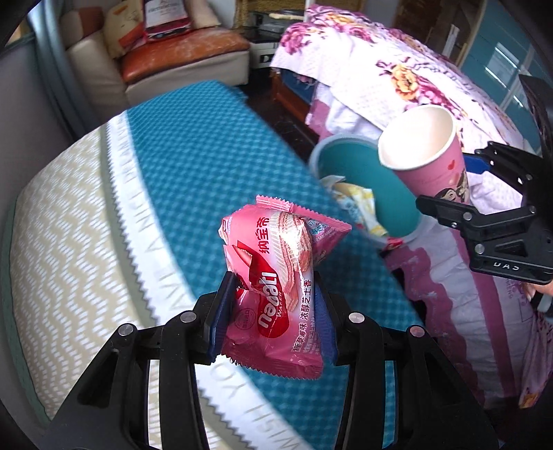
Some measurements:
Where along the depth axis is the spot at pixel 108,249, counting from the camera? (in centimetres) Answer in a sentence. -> In camera coordinates, the spot at pixel 108,249 has a depth of 18.7 centimetres.
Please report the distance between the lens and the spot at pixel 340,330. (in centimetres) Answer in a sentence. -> From the lens, the spot at pixel 340,330 is about 7.0 centimetres away.
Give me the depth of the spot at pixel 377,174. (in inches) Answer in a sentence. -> The distance between the lens and the spot at pixel 377,174 is 16.6 inches.
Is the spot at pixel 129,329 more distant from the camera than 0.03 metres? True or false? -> true
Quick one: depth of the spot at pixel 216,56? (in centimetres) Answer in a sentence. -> The distance from the camera to the spot at pixel 216,56 is 75.2 centimetres.
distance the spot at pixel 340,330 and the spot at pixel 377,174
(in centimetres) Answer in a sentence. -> A straight line from the spot at pixel 340,330 to the spot at pixel 377,174 would be 43.7 centimetres long.
